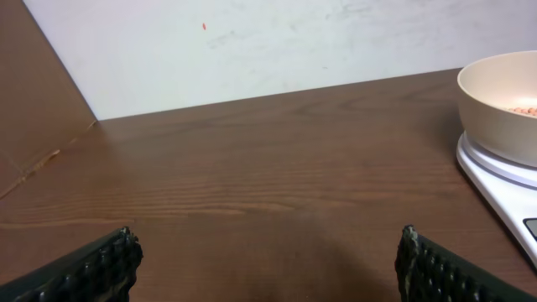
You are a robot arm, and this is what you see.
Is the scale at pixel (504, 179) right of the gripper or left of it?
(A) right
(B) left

A

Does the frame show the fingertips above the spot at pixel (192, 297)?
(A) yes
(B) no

A

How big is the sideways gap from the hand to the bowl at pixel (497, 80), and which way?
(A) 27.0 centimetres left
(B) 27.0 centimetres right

B

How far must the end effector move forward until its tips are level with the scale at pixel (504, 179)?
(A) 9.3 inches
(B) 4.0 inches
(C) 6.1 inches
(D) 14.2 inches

C

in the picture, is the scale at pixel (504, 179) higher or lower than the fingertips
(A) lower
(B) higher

B

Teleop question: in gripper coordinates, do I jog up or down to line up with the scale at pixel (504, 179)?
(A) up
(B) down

B

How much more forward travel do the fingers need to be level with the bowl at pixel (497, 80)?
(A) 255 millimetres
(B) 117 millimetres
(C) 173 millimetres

A

